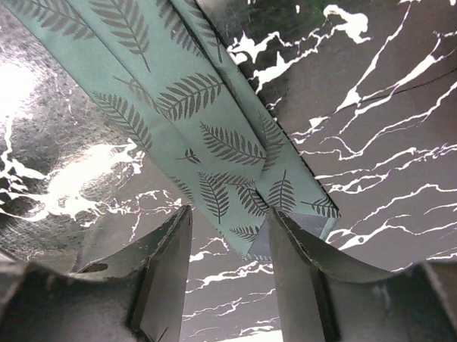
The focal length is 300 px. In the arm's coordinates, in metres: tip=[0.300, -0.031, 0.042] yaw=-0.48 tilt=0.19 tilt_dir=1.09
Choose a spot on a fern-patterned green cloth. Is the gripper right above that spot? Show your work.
Fern-patterned green cloth: pixel (141, 48)
Going straight down, the gripper lands at: (229, 174)
Gap right in the image ~ -0.038 m
Gap up in the image ~ 0.069 m
Image right, in the arm's axes = (cos(yaw), sin(yaw)) = (cos(-0.48), sin(-0.48)) = (0.887, -0.462)
Image up, in the arm's axes = (-sin(yaw), cos(yaw)) = (0.462, 0.887)
Move = gap right * image right + gap up * image up = -0.038 * (0.887, -0.462) + 0.069 * (0.462, 0.887) = (-0.002, 0.079) m
Target = tip + move = (0.300, -0.031) + (-0.002, 0.079) = (0.298, 0.048) m
Distance to move = sqrt((-0.002)**2 + 0.079**2) = 0.079 m
Lined up (within 0.02 m)? 0.079 >= 0.02, so no
